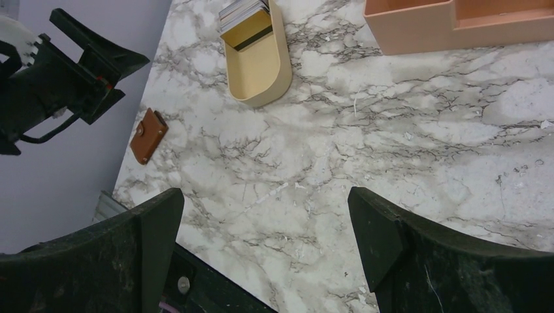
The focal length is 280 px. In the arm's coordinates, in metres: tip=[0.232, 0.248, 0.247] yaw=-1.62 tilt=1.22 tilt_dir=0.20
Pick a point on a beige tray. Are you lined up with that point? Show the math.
Beige tray: at (259, 64)
Spot straight below the gripper: (380, 215)
Offset right in the image ≈ -0.173 m
Offset up in the image ≈ 0.258 m
Image right, in the arm's axes = (cos(yaw), sin(yaw)) = (cos(-1.62), sin(-1.62)) = (-0.049, -0.999)
Image up, in the arm's axes = (-sin(yaw), cos(yaw)) = (0.999, -0.049)
Move = offset right * image right + offset up * image up = -0.173 * (-0.049, -0.999) + 0.258 * (0.999, -0.049) = (0.266, 0.160) m
Target = tip + move = (0.232, 0.248) + (0.266, 0.160) = (0.498, 0.408) m
Distance to move = sqrt(0.266^2 + 0.160^2) = 0.310 m
Lined up (within 0.02 m)? 0.310 >= 0.02, so no
